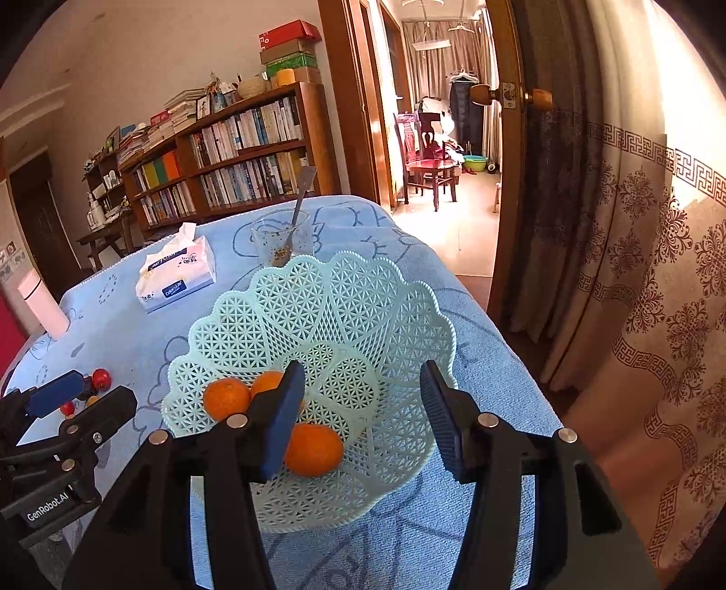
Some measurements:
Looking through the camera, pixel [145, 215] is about 1.606 m away.
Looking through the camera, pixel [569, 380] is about 0.715 m away.
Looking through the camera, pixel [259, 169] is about 1.215 m away.
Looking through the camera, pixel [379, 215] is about 0.436 m away.
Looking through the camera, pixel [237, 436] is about 0.067 m away.
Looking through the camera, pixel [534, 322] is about 0.954 m away.
